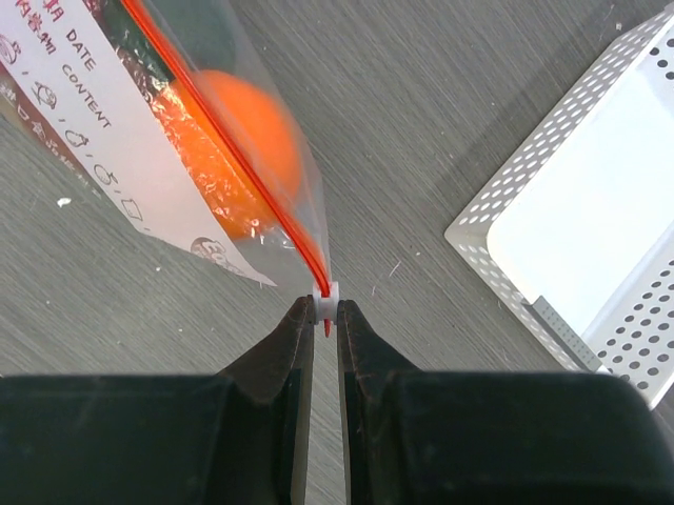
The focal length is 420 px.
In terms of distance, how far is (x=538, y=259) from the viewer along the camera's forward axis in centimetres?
38.7

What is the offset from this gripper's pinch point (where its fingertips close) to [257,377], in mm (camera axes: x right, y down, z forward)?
(-12, 5, -71)

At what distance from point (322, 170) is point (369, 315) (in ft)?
0.414

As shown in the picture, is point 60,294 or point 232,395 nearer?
point 232,395

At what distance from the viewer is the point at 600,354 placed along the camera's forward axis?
38.4 cm

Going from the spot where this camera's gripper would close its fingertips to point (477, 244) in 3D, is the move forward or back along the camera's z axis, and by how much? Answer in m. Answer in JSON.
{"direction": "forward", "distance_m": 0.159}

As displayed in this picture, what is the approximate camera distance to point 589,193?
396mm

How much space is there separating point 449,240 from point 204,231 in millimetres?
249

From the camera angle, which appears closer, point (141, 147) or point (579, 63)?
point (141, 147)

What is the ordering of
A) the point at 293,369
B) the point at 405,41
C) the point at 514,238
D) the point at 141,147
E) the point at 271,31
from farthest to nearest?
the point at 514,238
the point at 405,41
the point at 271,31
the point at 141,147
the point at 293,369

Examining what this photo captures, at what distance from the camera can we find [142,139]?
14.6 centimetres

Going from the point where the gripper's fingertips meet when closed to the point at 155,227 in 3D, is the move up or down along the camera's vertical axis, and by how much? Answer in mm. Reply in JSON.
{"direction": "up", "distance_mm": 30}

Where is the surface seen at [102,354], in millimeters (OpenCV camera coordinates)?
(-169, 71, 303)

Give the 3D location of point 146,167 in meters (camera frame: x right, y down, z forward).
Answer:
(-0.068, -0.033, 0.152)

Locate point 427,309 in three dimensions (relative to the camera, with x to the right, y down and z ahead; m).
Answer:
(0.084, 0.046, 0.364)

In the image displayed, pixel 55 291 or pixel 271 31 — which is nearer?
pixel 55 291

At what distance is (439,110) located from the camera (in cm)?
35.7

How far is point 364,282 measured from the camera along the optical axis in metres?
0.349

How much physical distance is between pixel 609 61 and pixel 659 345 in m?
0.249

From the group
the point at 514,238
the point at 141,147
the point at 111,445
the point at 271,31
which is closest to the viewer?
the point at 111,445

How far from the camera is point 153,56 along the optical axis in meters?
0.135

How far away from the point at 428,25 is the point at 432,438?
391mm

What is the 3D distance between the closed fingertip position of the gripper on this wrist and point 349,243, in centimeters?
19.8

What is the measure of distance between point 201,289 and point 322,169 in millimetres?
135

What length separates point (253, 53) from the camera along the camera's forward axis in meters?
0.318

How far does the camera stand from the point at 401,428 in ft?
0.115

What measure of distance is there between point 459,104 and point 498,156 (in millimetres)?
59
